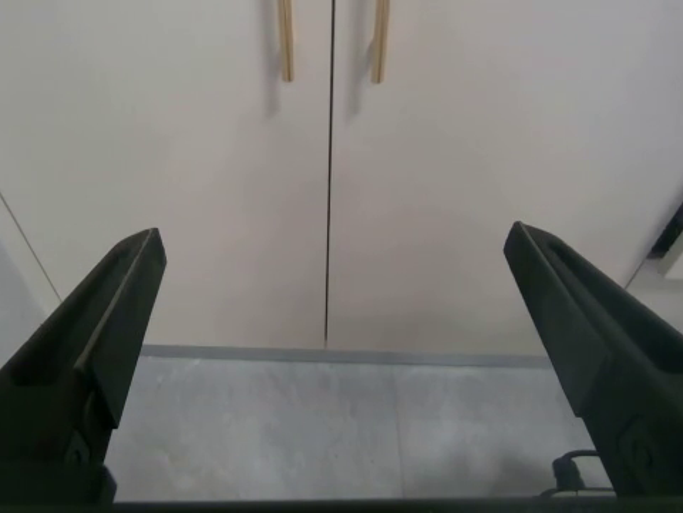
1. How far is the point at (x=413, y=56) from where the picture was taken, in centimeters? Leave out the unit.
40.7
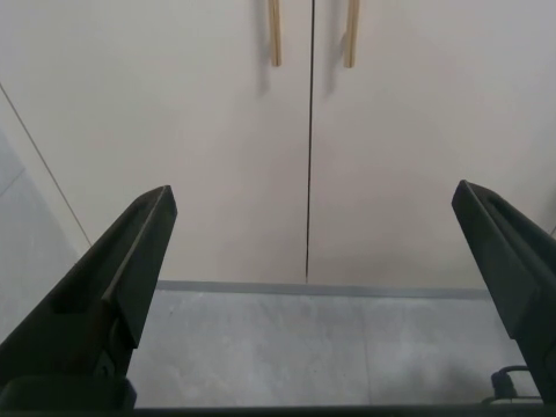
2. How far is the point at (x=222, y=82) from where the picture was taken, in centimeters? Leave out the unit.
44.0
